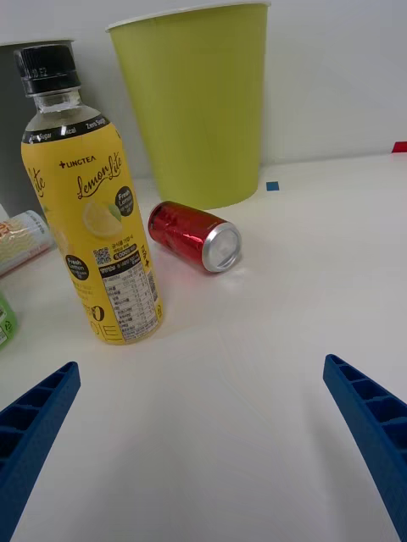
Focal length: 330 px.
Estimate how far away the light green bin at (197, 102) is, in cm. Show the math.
Physical size ≈ 22.9 cm
Opposite edges: (186, 9), (213, 208)
Size in pixels = √((213 − 186)² + (208 − 9)²) = 201 px
Distance from the camera = focal length × physical size / size in pixels = 330 × 22.9 / 201 = 37.6 cm
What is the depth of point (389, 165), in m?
0.533
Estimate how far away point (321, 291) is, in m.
0.299
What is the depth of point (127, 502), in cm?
17.7
